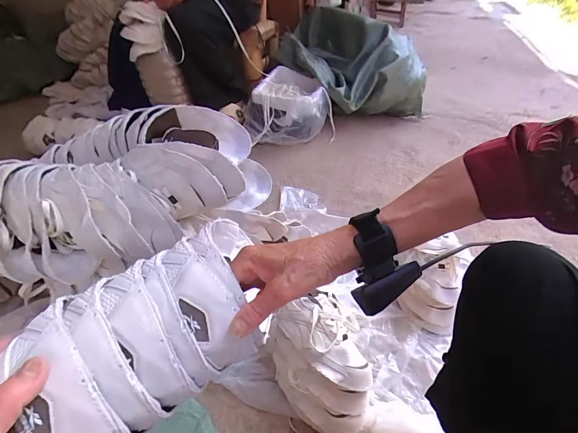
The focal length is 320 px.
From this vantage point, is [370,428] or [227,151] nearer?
[370,428]

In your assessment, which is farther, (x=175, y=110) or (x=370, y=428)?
(x=175, y=110)

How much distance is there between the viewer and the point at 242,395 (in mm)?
585

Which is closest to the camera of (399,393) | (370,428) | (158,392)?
(158,392)

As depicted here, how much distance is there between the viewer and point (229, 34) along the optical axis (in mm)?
1152

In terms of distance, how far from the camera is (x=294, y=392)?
541mm

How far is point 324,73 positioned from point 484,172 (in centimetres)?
112.9

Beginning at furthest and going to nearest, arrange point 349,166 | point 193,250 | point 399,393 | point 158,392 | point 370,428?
point 349,166 → point 399,393 → point 370,428 → point 193,250 → point 158,392

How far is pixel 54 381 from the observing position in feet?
0.75

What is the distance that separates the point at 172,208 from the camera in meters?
0.50

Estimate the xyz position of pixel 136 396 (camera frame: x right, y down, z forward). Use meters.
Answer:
(-0.119, 0.141, 0.250)

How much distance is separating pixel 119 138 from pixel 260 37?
0.86m

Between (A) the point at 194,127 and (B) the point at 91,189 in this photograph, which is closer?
(B) the point at 91,189

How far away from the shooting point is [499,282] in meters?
0.41

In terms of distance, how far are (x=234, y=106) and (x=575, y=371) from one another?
4.056 ft

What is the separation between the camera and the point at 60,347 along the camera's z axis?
241 millimetres

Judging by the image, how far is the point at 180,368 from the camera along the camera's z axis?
0.27 metres

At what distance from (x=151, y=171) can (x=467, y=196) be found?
0.42m

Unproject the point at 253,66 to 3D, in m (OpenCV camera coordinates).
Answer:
(-0.139, -0.588, 1.248)

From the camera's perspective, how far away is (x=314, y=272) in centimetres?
28.7

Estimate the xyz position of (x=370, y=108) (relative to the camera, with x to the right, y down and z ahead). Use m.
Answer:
(0.342, -0.455, 1.342)

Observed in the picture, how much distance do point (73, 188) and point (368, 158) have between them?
969 mm

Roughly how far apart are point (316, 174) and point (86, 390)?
3.097 feet
